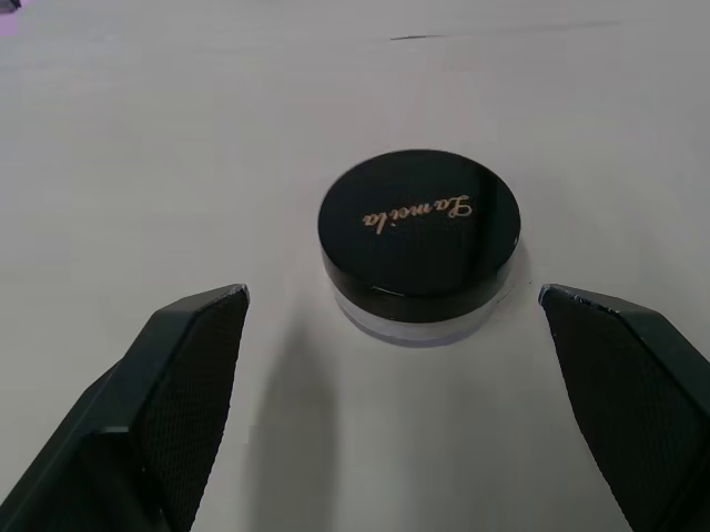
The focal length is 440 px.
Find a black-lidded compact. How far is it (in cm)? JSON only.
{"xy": [419, 224], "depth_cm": 11.2}
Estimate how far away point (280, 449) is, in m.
0.105
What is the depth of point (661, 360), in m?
0.062
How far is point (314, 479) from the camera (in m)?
0.101
